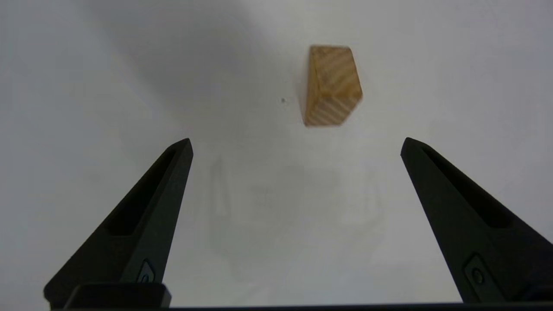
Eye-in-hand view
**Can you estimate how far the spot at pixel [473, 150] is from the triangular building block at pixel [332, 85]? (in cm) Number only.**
14.3

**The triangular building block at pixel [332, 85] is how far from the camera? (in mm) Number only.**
158

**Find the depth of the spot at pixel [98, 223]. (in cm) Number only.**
18.1

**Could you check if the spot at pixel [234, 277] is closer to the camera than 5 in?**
no

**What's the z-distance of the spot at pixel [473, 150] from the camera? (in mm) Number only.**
220

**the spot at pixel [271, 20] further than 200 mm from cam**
no

